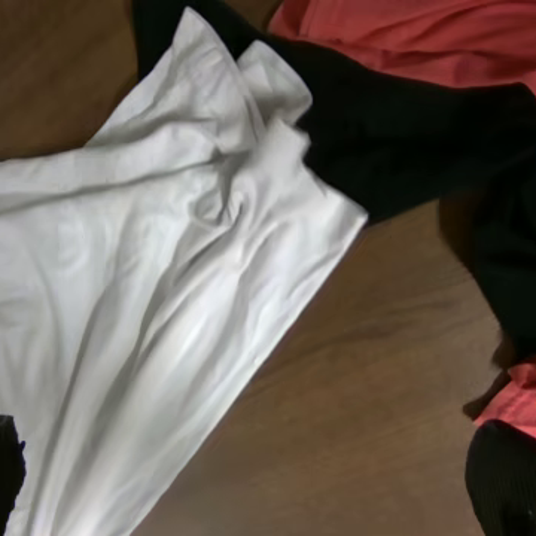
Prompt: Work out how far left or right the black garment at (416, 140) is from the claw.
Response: 11.4 centimetres right, roughly.

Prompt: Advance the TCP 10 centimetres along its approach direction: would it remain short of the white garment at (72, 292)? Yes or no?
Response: Yes

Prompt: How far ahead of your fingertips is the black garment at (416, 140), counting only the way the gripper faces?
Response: Estimated 26.1 centimetres.

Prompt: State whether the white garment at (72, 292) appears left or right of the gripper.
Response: I'm going with left.

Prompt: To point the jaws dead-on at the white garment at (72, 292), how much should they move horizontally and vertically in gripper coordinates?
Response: Go 15.2 centimetres left and 12.3 centimetres down.

